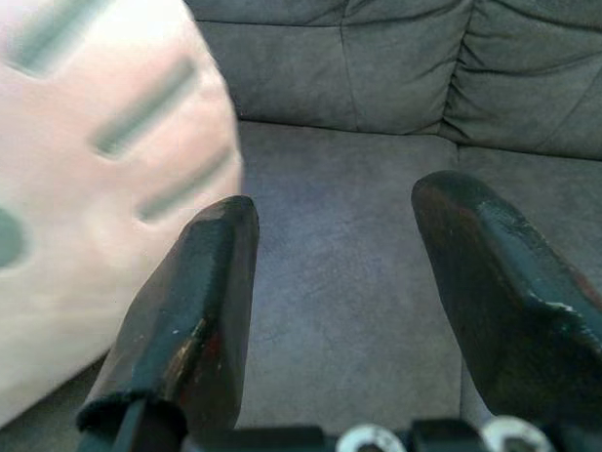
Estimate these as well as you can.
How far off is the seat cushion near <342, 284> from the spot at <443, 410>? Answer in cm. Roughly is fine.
13 cm
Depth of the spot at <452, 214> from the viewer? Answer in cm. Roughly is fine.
8 cm
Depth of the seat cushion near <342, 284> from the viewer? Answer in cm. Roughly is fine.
36 cm
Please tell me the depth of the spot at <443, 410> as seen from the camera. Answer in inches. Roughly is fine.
12 in
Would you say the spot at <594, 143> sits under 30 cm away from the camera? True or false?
false
